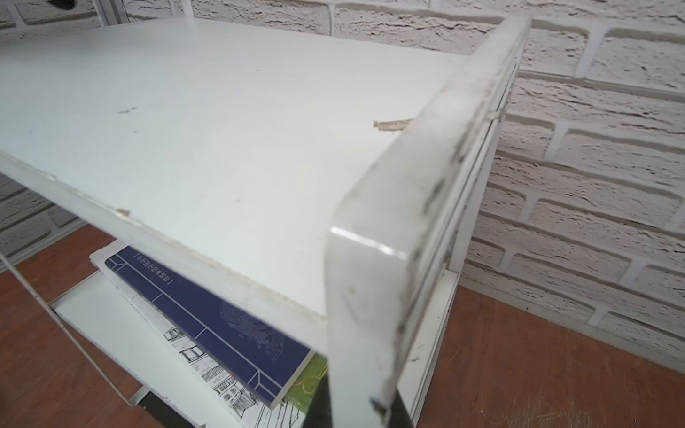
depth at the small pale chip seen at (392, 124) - 5 inches.
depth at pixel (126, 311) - 13 inches.
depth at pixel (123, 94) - 7 inches.
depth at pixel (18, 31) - 21 inches.
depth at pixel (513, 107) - 15 inches.
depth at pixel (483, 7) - 13 inches.
